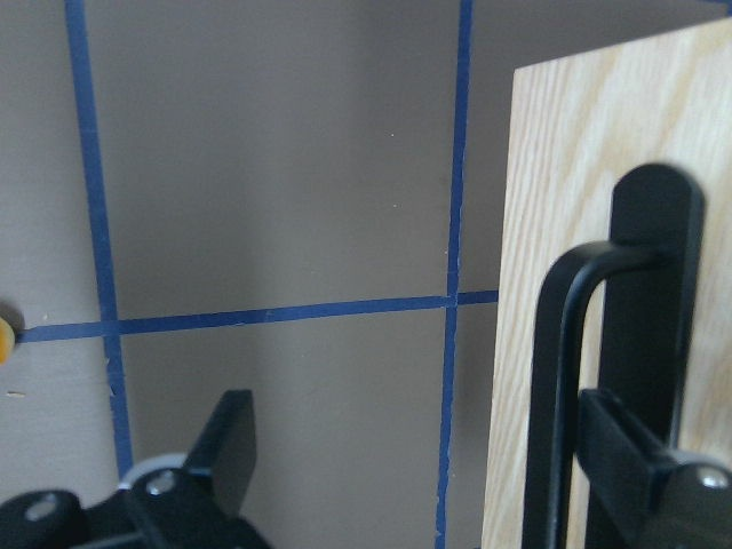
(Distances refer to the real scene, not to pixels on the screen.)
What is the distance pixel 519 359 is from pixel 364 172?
20.5 cm

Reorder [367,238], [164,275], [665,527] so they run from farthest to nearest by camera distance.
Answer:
1. [367,238]
2. [164,275]
3. [665,527]

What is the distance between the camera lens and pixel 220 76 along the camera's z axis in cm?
32.6

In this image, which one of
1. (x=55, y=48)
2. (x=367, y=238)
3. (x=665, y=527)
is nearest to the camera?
(x=665, y=527)

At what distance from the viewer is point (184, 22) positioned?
313mm

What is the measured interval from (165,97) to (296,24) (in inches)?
3.63

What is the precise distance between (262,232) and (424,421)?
20.0 centimetres

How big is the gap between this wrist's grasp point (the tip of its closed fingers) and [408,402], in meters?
0.270

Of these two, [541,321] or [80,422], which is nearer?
[541,321]

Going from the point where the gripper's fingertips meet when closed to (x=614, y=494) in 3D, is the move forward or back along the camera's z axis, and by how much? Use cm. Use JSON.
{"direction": "back", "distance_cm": 3.9}

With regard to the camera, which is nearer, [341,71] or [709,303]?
[709,303]

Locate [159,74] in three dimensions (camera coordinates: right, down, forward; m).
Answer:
(-0.127, -0.117, 0.315)

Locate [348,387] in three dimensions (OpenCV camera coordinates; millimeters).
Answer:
(-20, 86, 402)

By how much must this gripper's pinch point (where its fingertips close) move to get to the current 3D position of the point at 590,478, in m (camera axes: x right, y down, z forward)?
(0.042, 0.013, -0.026)

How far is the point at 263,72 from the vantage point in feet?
1.092

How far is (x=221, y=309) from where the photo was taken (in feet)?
1.178

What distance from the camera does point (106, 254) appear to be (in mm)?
330

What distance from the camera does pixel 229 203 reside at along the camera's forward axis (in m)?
0.345

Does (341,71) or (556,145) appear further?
(341,71)

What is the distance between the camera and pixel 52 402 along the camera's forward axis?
340 mm

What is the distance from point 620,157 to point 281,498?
13.92 inches

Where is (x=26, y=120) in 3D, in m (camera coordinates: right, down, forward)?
(-0.196, -0.086, 0.300)

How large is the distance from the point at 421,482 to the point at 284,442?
0.125 meters

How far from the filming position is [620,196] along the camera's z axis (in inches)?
6.11

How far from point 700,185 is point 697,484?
77 mm

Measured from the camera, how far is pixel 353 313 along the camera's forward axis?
39.0 centimetres

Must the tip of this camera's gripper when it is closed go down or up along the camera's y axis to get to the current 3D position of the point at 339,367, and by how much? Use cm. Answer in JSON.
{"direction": "down", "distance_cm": 3.2}
